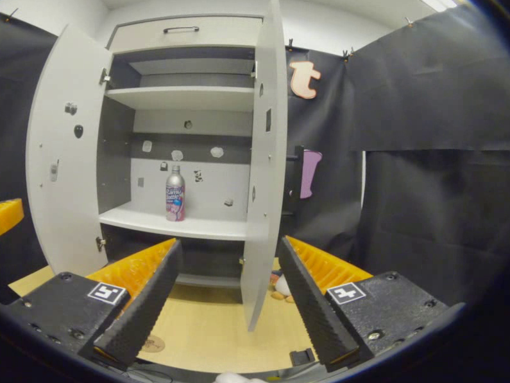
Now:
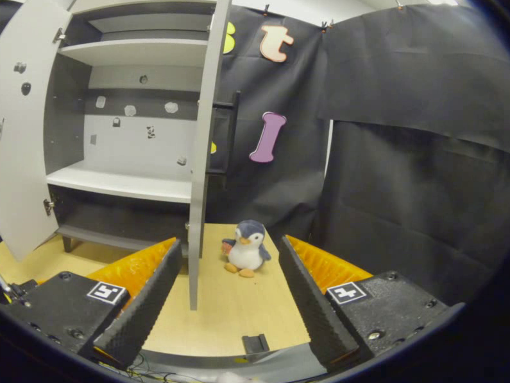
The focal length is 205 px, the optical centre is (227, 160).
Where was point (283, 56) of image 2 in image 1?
[313, 92]
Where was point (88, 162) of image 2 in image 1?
[137, 204]
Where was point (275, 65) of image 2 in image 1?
[306, 102]
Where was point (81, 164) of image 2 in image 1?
[130, 205]
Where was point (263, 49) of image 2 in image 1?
[294, 87]
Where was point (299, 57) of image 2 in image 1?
[327, 91]
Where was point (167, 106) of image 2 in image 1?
[212, 151]
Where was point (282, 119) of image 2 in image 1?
[318, 155]
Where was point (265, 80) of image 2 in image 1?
[299, 117]
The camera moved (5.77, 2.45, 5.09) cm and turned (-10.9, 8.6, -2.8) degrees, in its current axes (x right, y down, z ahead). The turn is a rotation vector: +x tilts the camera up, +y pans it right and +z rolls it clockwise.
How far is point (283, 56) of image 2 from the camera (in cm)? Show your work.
In image 1: (313, 92)
Lens distortion: too large to triangulate
Estimated depth: about 97.9 cm
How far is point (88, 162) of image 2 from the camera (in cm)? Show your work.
In image 1: (137, 204)
Lens distortion: too large to triangulate
Estimated depth: about 72.4 cm
